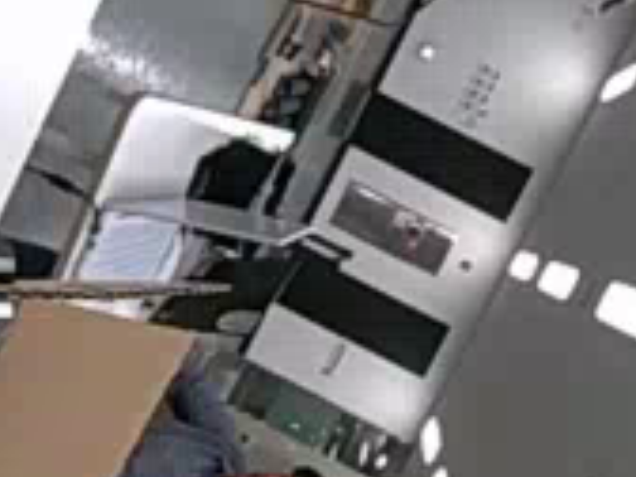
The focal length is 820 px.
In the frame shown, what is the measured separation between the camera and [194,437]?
206.2 cm

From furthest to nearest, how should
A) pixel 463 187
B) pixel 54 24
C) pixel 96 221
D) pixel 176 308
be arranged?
pixel 463 187
pixel 176 308
pixel 96 221
pixel 54 24

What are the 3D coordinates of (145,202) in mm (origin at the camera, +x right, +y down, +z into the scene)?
(-243, -50, 1176)

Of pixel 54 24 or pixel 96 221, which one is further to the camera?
pixel 96 221

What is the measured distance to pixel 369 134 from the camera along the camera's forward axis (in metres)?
11.008

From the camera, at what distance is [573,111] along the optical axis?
10.503 m

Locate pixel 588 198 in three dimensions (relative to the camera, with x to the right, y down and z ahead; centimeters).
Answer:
(275.3, -39.8, 828.3)

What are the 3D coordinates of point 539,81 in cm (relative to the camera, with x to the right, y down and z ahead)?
(285.2, -201.1, 1058.4)

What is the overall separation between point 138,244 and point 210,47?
2517mm

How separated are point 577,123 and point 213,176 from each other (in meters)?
9.694

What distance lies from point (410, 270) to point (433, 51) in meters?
2.894

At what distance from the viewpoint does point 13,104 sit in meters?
0.512

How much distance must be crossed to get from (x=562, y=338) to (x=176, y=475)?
17.021 ft

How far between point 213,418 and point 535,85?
9.327 meters

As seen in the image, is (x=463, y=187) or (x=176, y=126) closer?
(x=176, y=126)

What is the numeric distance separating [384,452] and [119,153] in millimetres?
10323

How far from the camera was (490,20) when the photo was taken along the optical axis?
10727 millimetres

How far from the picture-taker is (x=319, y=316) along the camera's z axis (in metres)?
11.111

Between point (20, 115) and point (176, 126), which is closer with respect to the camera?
point (20, 115)

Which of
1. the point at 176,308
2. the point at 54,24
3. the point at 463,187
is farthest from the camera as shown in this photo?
the point at 463,187

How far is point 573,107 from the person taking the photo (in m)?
10.508

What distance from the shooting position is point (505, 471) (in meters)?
6.203

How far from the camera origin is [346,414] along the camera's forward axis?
10974mm
